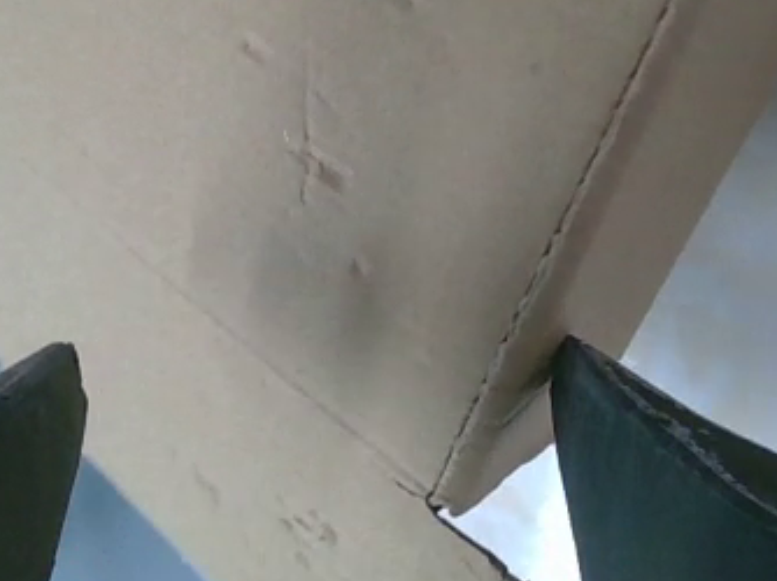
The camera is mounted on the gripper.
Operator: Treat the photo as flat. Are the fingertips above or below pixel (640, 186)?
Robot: below
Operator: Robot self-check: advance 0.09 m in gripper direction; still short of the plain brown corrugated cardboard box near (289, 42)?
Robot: no
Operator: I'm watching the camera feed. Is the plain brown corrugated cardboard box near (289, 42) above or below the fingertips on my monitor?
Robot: above
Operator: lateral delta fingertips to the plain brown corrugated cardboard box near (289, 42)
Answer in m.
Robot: left by 0.004 m
